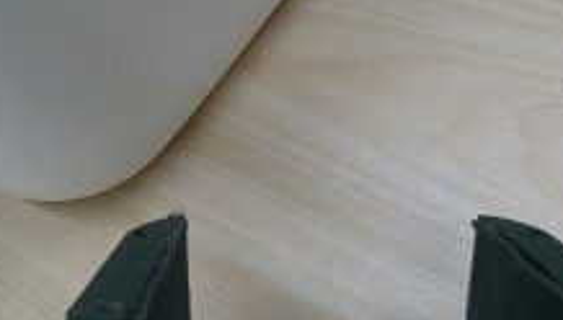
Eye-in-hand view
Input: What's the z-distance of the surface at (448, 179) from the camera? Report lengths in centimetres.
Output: Approximately 13.6 cm
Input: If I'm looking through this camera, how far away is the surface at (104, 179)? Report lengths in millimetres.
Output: Approximately 131 mm
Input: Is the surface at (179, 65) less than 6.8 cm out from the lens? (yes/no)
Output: No
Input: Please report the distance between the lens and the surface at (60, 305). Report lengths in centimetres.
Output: Approximately 13.1 cm
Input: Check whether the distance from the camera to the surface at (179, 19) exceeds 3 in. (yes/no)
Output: Yes
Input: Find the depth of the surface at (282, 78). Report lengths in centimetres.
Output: Approximately 16.0 cm
